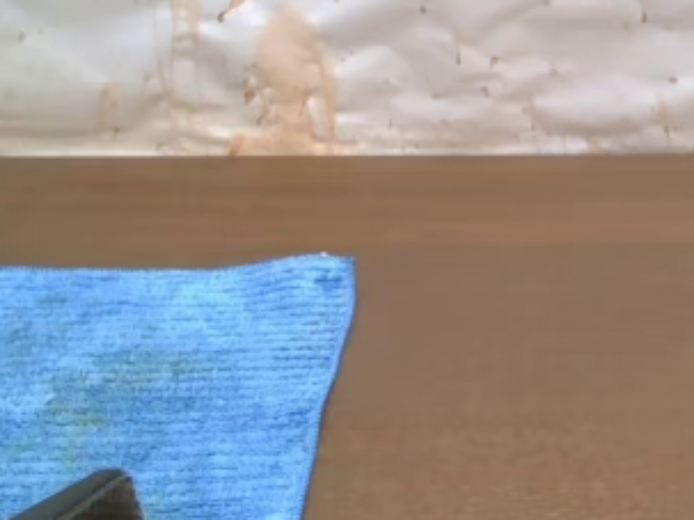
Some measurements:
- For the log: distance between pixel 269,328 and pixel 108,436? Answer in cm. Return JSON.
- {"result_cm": 9.7}
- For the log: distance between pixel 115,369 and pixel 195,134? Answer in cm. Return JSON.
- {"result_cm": 28.2}
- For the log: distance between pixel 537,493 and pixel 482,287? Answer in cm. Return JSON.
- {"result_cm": 15.7}
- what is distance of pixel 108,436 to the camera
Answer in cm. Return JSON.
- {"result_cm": 36.0}
